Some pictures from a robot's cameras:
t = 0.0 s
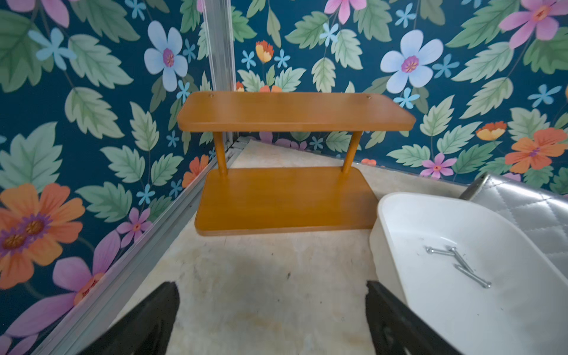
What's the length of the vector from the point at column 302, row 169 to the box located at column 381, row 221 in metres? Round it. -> 0.19
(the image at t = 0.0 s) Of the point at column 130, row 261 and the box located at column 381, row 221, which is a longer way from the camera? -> point at column 130, row 261
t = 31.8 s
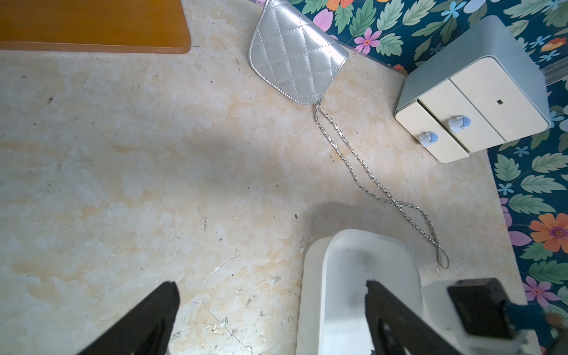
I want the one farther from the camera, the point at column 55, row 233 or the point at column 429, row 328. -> point at column 55, row 233
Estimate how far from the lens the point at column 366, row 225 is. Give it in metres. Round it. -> 0.34
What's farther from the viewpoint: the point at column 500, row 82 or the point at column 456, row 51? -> point at column 456, row 51
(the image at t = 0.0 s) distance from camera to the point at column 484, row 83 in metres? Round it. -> 0.33
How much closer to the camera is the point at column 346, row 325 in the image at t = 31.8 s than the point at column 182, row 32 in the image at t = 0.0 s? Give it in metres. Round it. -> 0.05
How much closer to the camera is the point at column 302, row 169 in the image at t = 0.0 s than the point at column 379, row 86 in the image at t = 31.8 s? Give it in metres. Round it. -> 0.06
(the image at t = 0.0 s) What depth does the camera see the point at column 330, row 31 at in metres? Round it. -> 0.35
